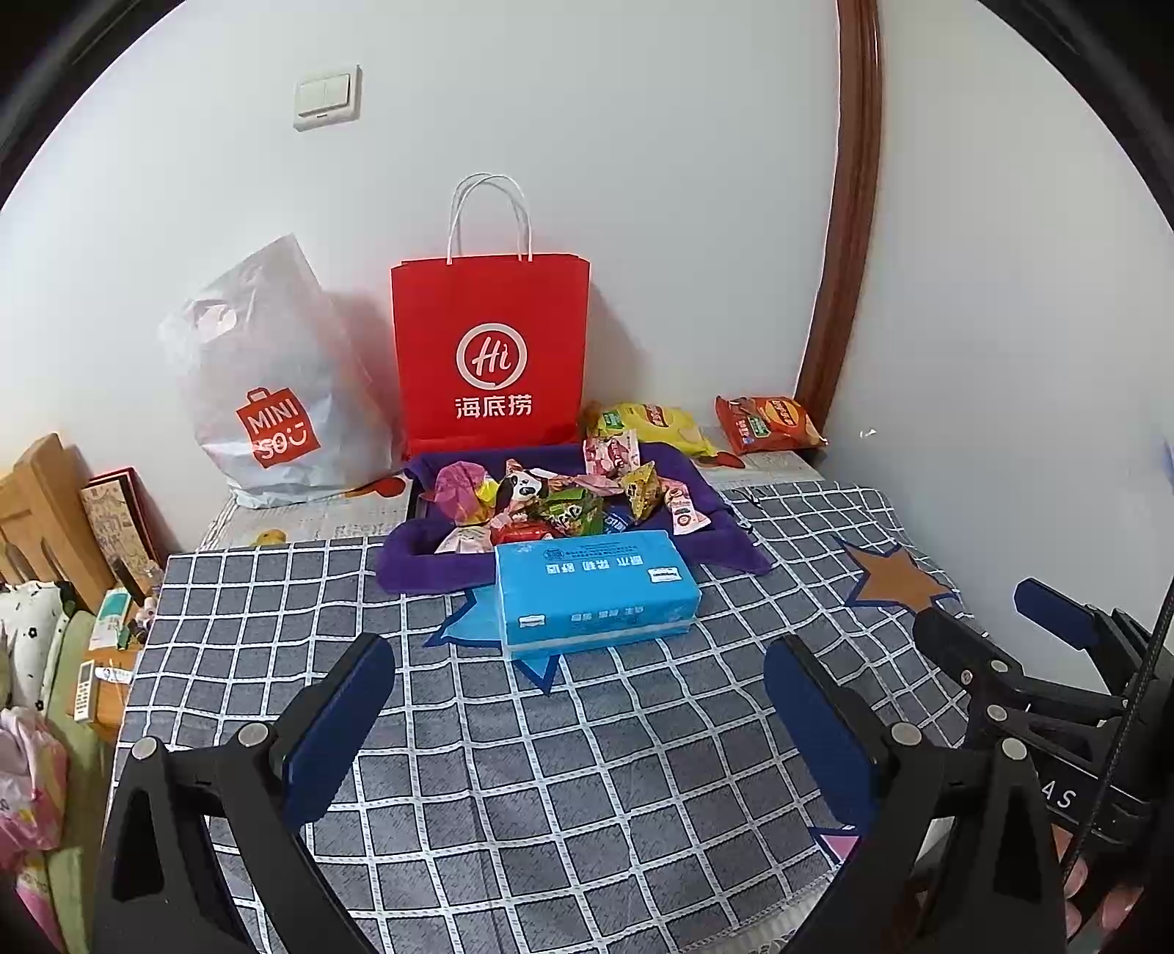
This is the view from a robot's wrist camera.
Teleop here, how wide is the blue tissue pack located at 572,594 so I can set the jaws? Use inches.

Roughly 4 inches.

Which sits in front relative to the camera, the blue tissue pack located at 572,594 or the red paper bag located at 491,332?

The blue tissue pack.

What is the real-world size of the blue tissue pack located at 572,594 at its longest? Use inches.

Roughly 6 inches.

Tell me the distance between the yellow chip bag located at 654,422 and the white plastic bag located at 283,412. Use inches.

Roughly 20 inches.

